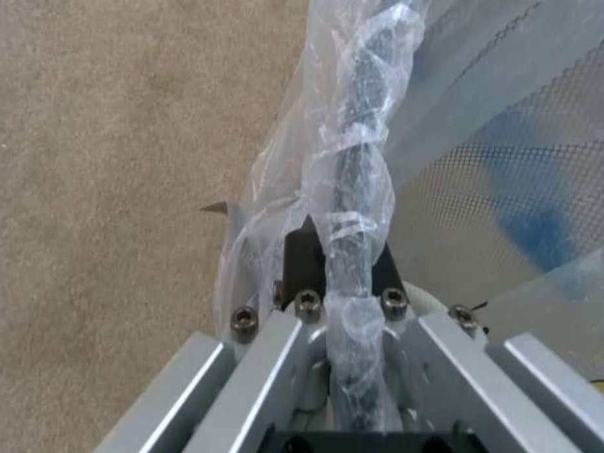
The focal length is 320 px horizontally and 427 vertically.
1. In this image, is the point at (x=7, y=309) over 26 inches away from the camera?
Nope.
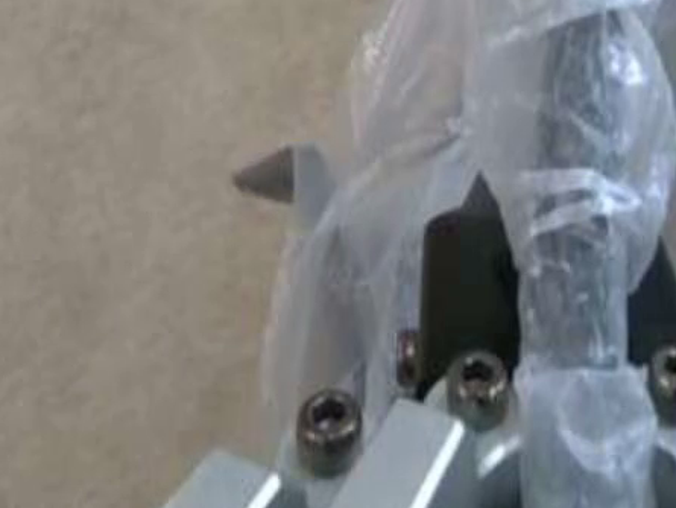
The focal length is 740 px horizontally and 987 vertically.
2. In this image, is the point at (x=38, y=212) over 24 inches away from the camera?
Nope.
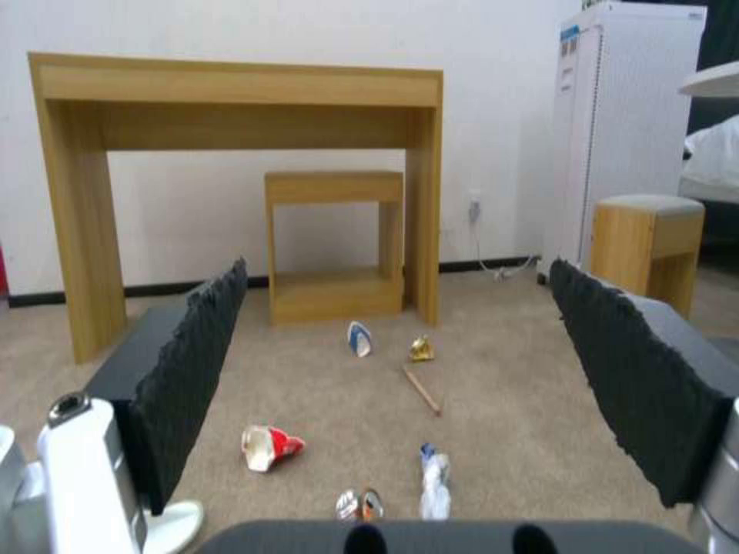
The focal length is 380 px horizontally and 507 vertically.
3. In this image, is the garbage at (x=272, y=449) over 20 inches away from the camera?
Yep.
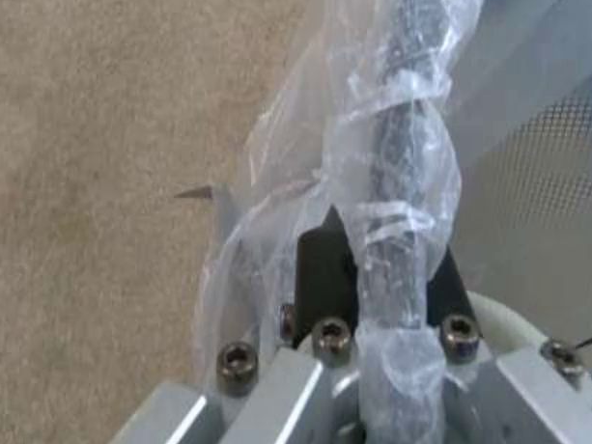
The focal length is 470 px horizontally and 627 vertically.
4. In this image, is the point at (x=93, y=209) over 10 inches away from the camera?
Yep.
